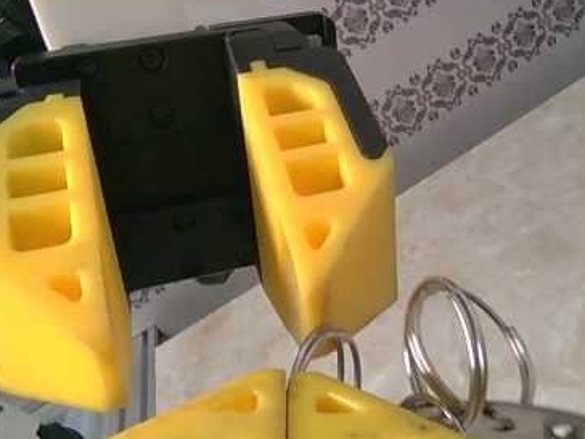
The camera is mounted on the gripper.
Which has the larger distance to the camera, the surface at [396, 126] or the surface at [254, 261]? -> I think the surface at [396, 126].
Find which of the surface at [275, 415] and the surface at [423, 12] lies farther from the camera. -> Farther: the surface at [423, 12]
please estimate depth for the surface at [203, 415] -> It's about 3.1 inches away.
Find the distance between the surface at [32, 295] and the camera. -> Depth: 3.9 inches.
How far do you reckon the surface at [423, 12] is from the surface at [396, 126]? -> I'd say 5.7 inches.
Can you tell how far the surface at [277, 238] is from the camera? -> The surface at [277, 238] sits about 4.7 inches away.
